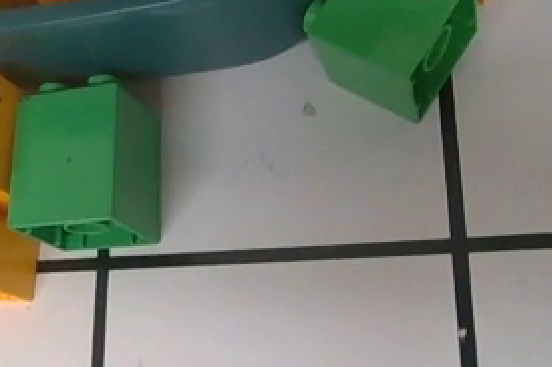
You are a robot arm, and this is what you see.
The true width of the green brick is 4.3 centimetres.
The z-distance from the camera to the green brick is 20.8 centimetres.
